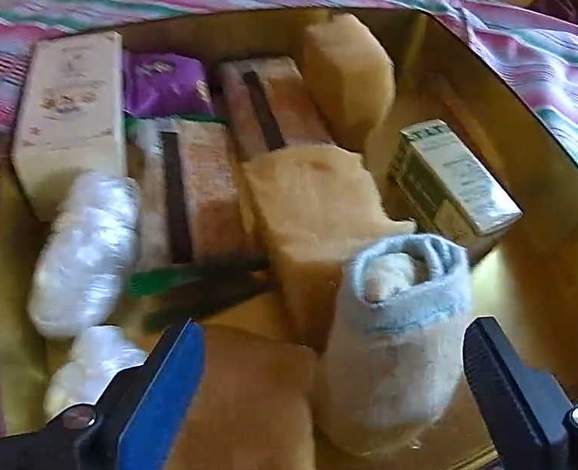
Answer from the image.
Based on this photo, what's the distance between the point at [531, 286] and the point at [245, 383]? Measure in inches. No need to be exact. 7
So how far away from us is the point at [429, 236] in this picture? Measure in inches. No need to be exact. 6
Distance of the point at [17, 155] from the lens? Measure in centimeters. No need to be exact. 18
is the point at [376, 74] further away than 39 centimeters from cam No
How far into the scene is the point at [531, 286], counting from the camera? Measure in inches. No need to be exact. 9
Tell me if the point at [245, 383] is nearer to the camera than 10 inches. Yes
